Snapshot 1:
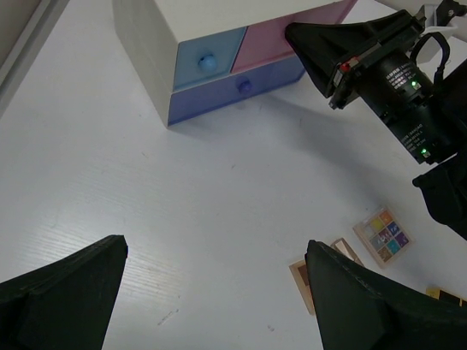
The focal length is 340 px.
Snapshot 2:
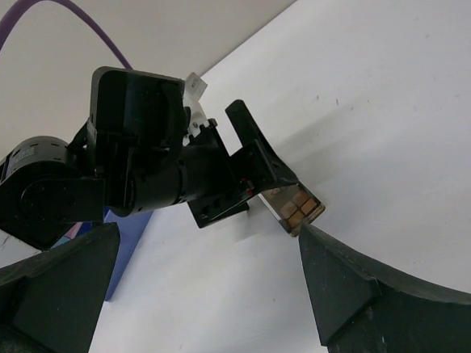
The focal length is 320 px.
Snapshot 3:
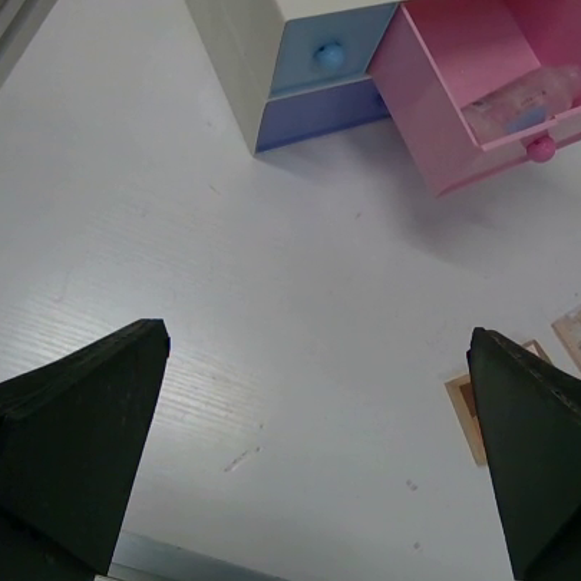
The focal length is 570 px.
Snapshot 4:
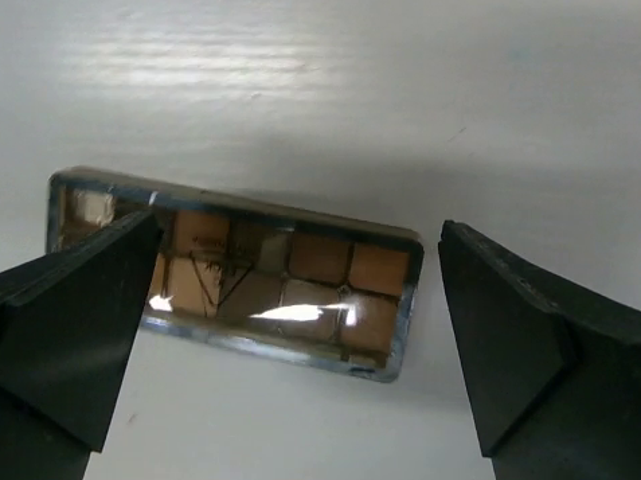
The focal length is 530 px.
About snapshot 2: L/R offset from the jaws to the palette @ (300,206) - 9.9 cm to the right
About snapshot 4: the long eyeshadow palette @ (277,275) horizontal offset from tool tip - 0.7 cm to the left
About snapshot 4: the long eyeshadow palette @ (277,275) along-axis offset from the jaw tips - 0.7 cm
